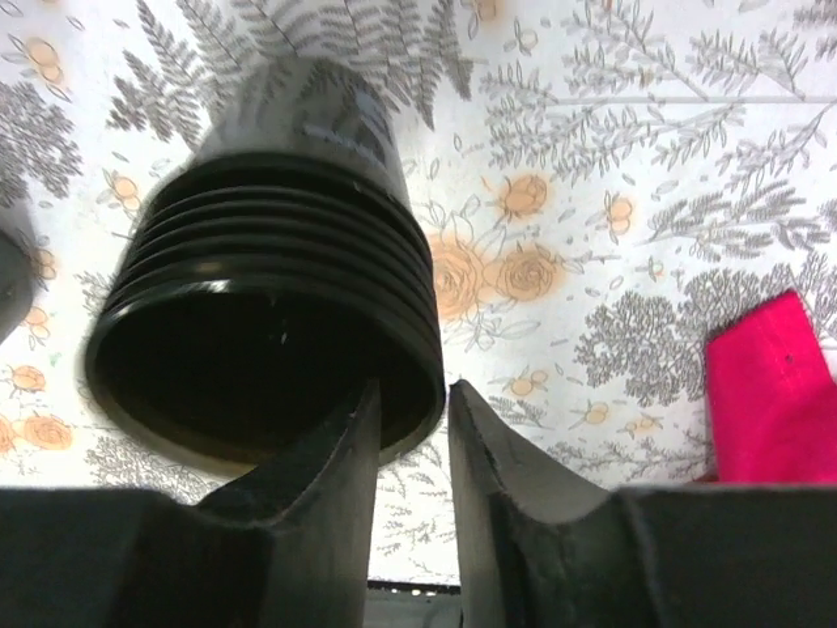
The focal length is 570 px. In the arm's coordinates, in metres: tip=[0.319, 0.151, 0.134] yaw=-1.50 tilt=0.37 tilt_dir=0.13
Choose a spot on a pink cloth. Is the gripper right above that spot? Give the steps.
Pink cloth: at (797, 435)
Spot straight below the gripper: (413, 390)
Offset right in the picture ≈ 0.197 m
Offset up in the picture ≈ -0.109 m
Picture right, in the arm's axes = (cos(yaw), sin(yaw)) = (cos(-1.50), sin(-1.50)) = (0.071, -0.997)
Picture up, in the arm's axes = (-sin(yaw), cos(yaw)) = (0.997, 0.071)
Move = offset right × picture right + offset up × picture up = 0.197 × (0.071, -0.997) + (-0.109) × (0.997, 0.071) = (-0.095, -0.204) m
Target = tip + move = (0.319, 0.151) + (-0.095, -0.204) = (0.224, -0.053) m
Length of the move = √((-0.095)² + (-0.204)²) = 0.225 m
Lined up (within 0.02 m)? 0.225 ≥ 0.02, so no
